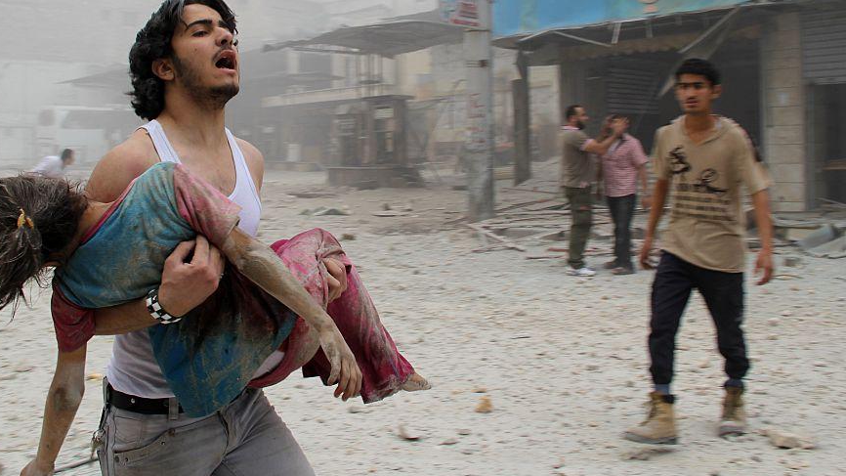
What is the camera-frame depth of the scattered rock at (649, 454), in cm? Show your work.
Edges: (627, 452), (672, 452)
Physical size across the view ~ 20.4 cm
Size in the image = 672 - 627 = 45 px
Focal length ~ 700 px
Depth = focal length * physical size / size in the image = 700 * 20.4 / 45 = 317.3 cm
